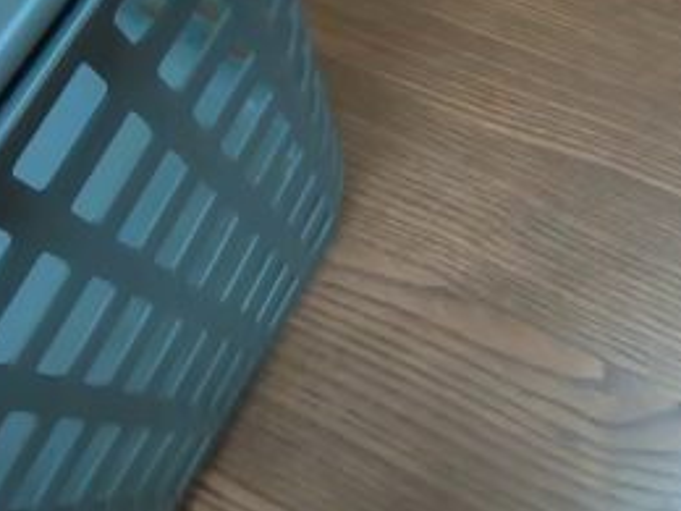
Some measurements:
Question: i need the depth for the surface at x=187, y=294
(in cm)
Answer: 30 centimeters

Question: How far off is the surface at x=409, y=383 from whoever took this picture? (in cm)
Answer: 39 centimeters

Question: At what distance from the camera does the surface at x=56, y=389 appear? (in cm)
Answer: 25 centimeters

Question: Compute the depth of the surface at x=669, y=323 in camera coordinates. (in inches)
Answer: 15 inches

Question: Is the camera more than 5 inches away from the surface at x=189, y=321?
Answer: Yes

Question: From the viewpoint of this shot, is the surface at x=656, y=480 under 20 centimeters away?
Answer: No

